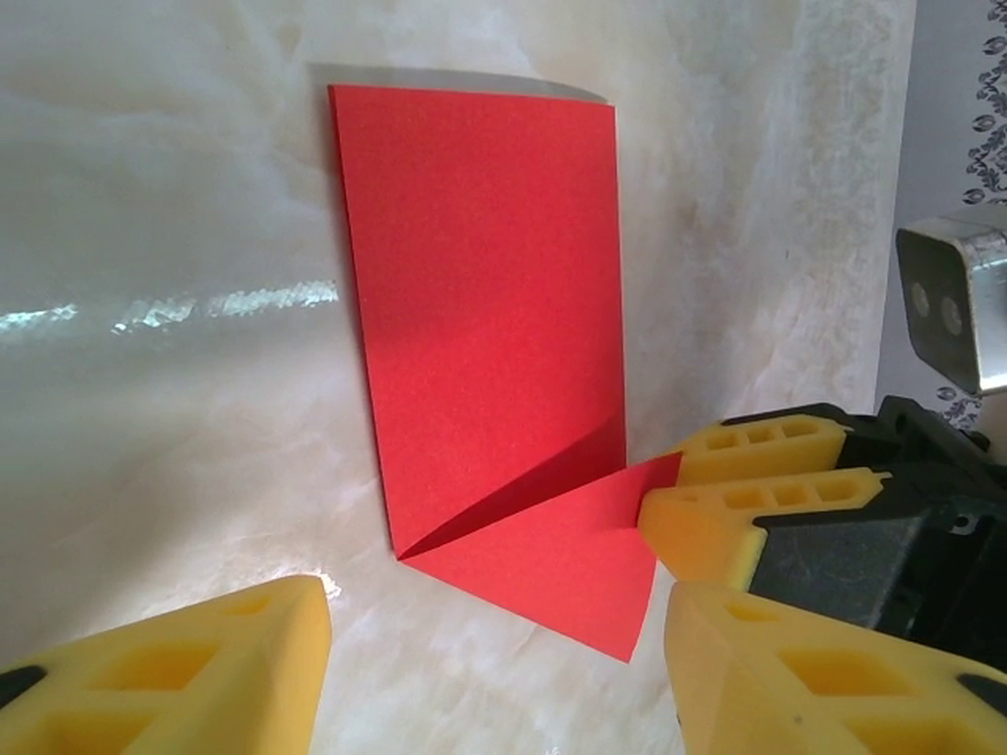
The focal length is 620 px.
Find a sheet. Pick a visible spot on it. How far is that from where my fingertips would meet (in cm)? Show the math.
Where the fingertips would meet: pixel (498, 608), depth ~ 9.4 cm
Sheet: pixel (479, 299), depth ~ 14.6 cm
Forward = object depth - fingertip depth = 14.6 - 9.4 = 5.2 cm
Right of the fingertips ~ -0.4 cm
Down from the fingertips ~ -5.4 cm
Straight-line distance = sqrt(forward**2 + right**2 + down**2) = sqrt(5.2**2 + (-0.4)**2 + (-5.4)**2) = 7.5 cm
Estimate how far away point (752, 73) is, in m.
0.249
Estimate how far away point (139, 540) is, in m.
0.096
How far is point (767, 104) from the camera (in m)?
0.264
